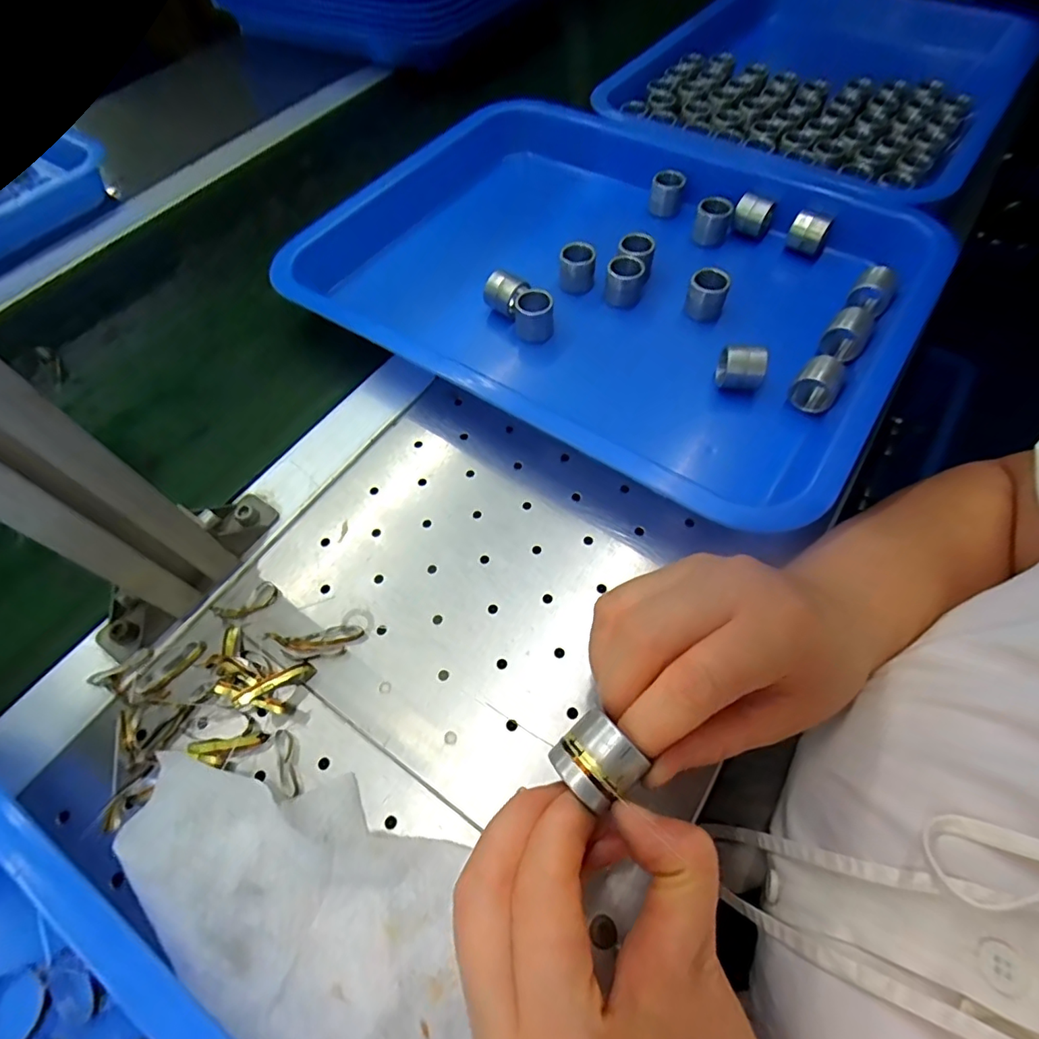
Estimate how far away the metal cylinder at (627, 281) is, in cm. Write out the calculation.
Edges: (624, 253), (624, 309)
Actual size: about 3.9 cm
Size in the image = 309 - 253 = 56 px
Focal length: about 530 px
Distance = focal length * actual size / size in the image = 530 * 3.9 / 56 = 36.9 cm
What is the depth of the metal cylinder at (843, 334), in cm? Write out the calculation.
Edges: (865, 307), (838, 360)
Actual size: about 3.7 cm
Size in the image = sqrt((865 - 838)^2 + (360 - 307)^2) = 59 px
Distance = focal length * actual size / size in the image = 530 * 3.7 / 59 = 33.2 cm
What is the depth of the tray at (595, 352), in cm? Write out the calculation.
Edges: (294, 236), (832, 507)
Actual size: about 42.1 cm
Size in the image = sqrt((832 - 294)^2 + (507 - 236)^2) = 602 px
Distance = focal length * actual size / size in the image = 530 * 42.1 / 602 = 37.1 cm
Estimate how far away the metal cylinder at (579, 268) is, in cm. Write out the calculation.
Edges: (577, 241), (577, 295)
Actual size: about 3.8 cm
Size in the image = 295 - 241 = 54 px
Distance = focal length * actual size / size in the image = 530 * 3.8 / 54 = 37.3 cm
